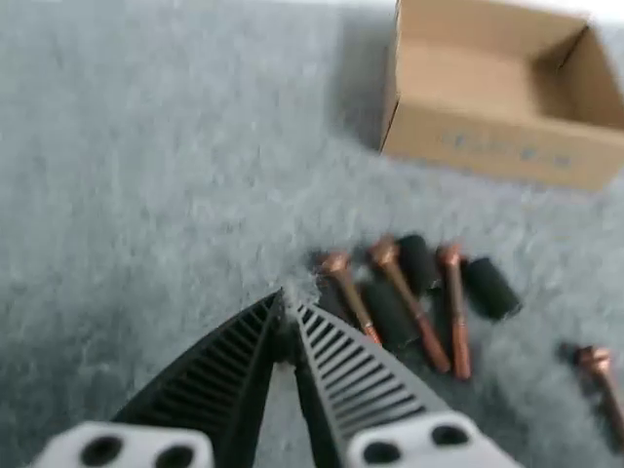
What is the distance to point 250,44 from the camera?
0.351m

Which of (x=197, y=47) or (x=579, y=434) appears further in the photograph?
(x=197, y=47)

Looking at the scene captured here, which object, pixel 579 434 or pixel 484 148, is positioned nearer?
pixel 579 434

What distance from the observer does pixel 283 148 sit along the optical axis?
29.0 centimetres

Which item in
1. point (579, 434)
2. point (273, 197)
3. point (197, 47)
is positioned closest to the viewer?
point (579, 434)

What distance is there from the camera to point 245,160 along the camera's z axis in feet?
0.919

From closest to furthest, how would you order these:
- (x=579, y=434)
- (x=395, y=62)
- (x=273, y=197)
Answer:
1. (x=579, y=434)
2. (x=273, y=197)
3. (x=395, y=62)

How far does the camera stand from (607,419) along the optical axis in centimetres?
21.2

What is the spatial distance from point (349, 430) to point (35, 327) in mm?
186

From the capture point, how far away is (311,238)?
9.92 inches

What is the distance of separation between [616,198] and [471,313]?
0.149 meters

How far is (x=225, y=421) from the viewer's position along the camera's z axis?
0.273 ft

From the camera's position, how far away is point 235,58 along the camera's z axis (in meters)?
0.339

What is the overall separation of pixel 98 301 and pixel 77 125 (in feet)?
0.427

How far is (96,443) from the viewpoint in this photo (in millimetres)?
72

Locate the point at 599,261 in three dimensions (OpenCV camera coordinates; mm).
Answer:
(172, 17, 264)

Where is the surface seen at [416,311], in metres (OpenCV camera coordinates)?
(0.053, 0.040, 0.224)

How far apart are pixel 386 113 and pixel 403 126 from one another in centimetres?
2.8

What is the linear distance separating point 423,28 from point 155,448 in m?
0.376

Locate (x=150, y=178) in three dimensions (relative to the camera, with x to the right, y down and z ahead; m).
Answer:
(-0.096, -0.032, 0.263)

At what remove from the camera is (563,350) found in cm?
23.0

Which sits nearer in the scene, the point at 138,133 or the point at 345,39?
the point at 138,133

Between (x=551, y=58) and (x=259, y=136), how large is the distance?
0.261 m
